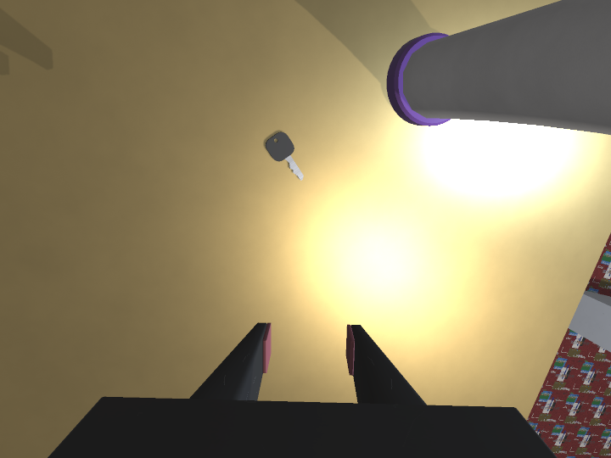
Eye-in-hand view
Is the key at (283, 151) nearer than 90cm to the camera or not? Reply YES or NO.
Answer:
YES
